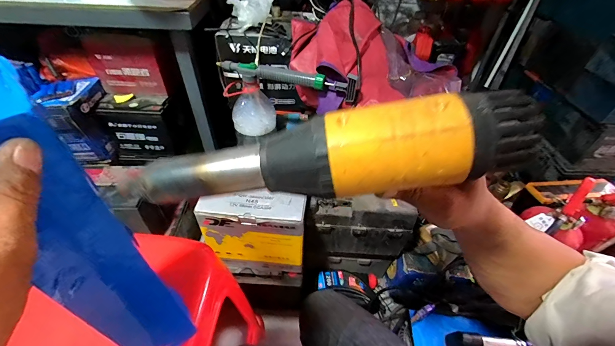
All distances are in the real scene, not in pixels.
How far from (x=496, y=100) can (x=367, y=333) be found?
0.911 metres

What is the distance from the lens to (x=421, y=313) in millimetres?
657

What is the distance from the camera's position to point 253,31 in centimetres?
70.2

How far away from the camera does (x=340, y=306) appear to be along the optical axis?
0.680 m

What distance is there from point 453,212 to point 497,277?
0.176 metres

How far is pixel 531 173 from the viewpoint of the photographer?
1.087m

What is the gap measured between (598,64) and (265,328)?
3.956ft

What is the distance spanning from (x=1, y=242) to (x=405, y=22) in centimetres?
140.0

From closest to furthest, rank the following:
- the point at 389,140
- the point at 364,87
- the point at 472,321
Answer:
the point at 389,140
the point at 364,87
the point at 472,321

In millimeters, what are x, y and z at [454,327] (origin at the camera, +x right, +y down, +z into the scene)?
(340, 356, 659)

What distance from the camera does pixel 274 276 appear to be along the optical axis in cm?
79.6

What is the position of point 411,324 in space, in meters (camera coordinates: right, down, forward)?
(0.241, 0.350, 0.660)

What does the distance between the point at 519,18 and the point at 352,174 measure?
129.4 cm

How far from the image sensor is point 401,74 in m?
0.680

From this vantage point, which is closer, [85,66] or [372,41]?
[372,41]

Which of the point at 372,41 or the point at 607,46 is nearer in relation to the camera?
the point at 372,41

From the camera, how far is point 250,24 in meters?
0.670

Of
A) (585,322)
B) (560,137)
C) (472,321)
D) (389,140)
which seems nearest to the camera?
(389,140)

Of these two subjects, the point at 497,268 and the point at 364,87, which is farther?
the point at 364,87

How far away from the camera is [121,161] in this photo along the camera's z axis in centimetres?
88.6

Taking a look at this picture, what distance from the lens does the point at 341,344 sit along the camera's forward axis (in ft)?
1.945

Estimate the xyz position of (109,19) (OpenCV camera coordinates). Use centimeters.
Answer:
(-47.5, -36.7, 68.2)

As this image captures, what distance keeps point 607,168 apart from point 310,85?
3.548ft
